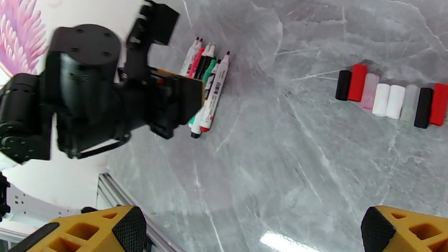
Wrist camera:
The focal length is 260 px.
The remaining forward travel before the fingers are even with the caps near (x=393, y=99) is 6 inches.
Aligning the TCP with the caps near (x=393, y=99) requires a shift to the right.
